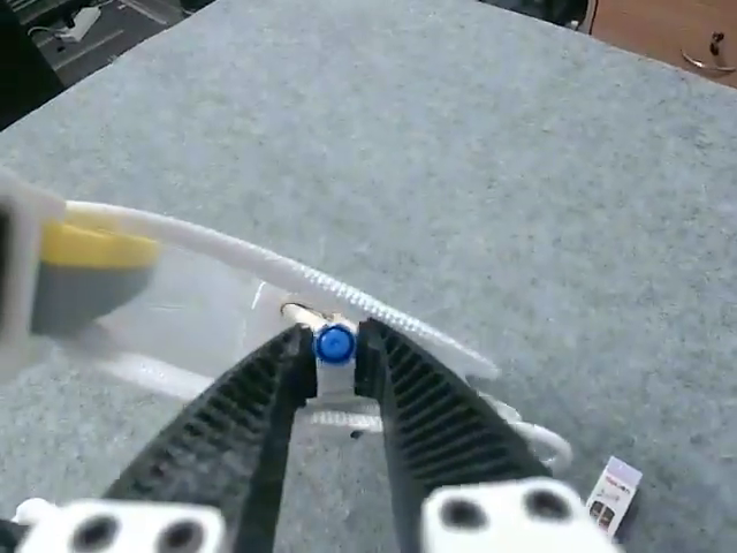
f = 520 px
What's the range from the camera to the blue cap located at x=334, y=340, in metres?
0.135 m
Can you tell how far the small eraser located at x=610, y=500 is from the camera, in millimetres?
246 mm
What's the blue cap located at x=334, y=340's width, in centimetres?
1.1 cm
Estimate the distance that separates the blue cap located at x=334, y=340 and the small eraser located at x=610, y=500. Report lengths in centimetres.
18.9 cm
